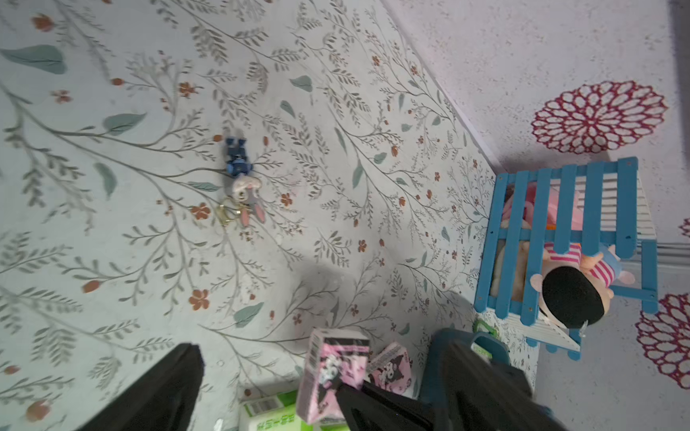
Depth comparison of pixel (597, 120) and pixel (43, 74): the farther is pixel (597, 120).
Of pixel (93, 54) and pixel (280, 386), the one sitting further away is pixel (280, 386).
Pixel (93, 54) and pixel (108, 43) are 1.4 centimeters apart.
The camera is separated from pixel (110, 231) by 19.4 centimeters.
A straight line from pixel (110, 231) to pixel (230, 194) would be 9.5 centimeters long.
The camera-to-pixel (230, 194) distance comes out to 25.0 centimeters.
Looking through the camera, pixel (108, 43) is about 19.2 centimeters away.
